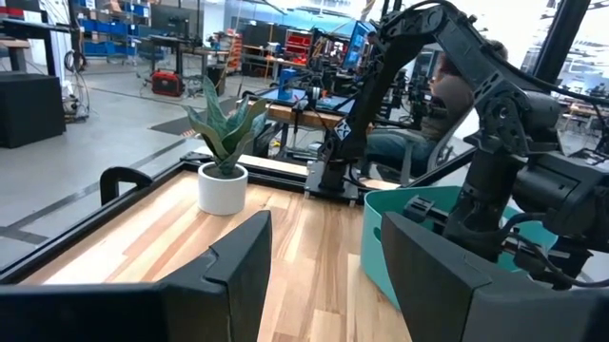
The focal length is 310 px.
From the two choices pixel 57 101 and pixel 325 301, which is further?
pixel 57 101

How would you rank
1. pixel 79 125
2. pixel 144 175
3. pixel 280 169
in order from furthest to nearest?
pixel 79 125 > pixel 280 169 > pixel 144 175

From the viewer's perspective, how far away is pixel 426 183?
688 millimetres

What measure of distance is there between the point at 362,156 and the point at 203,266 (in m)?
0.651

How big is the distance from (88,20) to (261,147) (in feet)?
14.852

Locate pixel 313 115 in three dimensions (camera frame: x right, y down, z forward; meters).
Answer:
(0.039, -0.323, 1.710)

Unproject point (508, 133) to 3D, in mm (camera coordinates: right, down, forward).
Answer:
(227, -45, 344)

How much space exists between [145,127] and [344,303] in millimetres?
3750

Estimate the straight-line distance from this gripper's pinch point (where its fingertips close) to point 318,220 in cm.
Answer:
53.6

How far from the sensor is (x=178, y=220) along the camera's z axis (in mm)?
564

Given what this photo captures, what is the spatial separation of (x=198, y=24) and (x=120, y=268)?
16.775 ft

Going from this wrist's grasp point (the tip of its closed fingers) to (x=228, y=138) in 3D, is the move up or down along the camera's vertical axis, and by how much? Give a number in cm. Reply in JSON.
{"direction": "up", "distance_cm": 8.3}

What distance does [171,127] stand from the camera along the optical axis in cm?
370.3

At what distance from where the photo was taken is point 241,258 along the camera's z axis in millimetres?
71

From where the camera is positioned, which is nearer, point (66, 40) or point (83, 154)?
point (83, 154)

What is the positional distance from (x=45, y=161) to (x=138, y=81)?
11.618ft

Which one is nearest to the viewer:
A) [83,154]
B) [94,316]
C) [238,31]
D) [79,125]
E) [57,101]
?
[94,316]

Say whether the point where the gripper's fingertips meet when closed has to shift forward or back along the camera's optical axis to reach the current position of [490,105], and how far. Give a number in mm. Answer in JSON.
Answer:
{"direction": "forward", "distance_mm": 253}

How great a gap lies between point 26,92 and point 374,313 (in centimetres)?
345.3

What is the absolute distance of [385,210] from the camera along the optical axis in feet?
1.723

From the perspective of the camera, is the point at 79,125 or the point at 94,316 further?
the point at 79,125

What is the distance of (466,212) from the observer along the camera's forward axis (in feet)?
1.295

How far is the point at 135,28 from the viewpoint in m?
4.872

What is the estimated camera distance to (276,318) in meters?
0.394

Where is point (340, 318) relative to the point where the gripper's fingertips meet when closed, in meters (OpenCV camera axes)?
(0.035, 0.175, 0.300)

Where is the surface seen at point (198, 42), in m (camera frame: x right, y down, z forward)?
(-1.690, -2.057, 4.792)

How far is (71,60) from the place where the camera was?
365.8cm
